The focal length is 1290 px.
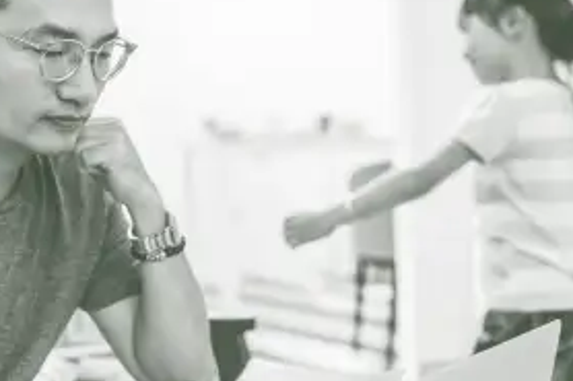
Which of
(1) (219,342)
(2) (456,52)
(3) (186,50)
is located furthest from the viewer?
(3) (186,50)

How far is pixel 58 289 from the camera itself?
1.64 m

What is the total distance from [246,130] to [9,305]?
12.6ft

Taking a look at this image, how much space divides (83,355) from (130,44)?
108cm

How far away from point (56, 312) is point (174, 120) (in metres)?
3.70

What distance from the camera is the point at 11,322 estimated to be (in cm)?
157

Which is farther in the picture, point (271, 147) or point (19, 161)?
point (271, 147)

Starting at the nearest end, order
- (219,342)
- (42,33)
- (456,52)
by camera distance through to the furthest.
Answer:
(42,33)
(219,342)
(456,52)

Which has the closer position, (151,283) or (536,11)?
(151,283)

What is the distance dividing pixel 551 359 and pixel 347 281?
4023 mm

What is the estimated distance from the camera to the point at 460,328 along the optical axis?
175 inches

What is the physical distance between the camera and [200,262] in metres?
5.49

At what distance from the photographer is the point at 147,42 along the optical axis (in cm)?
530

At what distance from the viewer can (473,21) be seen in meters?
2.67

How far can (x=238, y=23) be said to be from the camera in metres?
5.43

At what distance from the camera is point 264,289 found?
552 cm

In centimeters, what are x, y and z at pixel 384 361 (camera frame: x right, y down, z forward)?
(34, 60, 453)

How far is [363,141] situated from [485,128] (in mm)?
3004

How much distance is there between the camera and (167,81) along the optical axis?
532cm

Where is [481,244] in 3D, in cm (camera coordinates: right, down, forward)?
(39, 11, 257)

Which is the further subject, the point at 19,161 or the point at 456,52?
the point at 456,52

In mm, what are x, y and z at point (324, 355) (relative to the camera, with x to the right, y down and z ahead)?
(145, 629, 4920)

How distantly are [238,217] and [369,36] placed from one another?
0.96 meters
